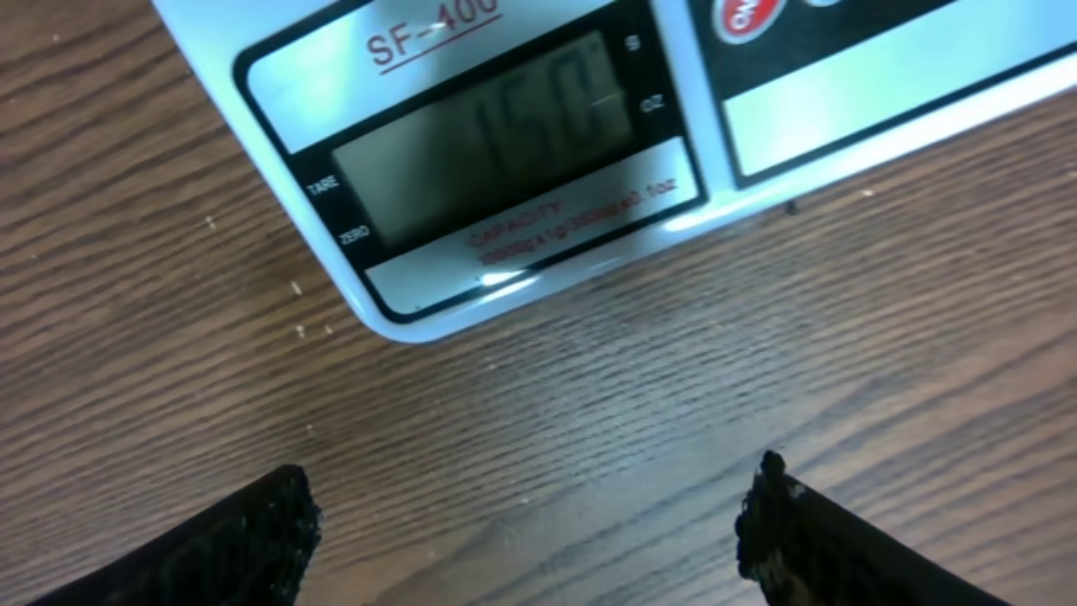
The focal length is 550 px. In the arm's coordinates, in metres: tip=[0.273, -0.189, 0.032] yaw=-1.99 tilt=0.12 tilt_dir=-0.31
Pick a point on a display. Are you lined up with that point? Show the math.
Display: at (480, 150)
Going straight down, the gripper lands at: (538, 385)
Gap right in the image ≈ -0.011 m
Gap up in the image ≈ 0.056 m
Image right, in the arm's axes = (cos(yaw), sin(yaw)) = (cos(-1.99), sin(-1.99)) = (-0.407, -0.913)
Image up, in the arm's axes = (-sin(yaw), cos(yaw)) = (0.913, -0.407)
Move = gap right × image right + gap up × image up = -0.011 × (-0.407, -0.913) + 0.056 × (0.913, -0.407) = (0.056, -0.013) m
Target = tip + move = (0.273, -0.189) + (0.056, -0.013) = (0.329, -0.202) m
Length of the move = √(0.056² + (-0.013)²) = 0.057 m
Lined up (within 0.02 m)? 0.057 ≥ 0.02, so no
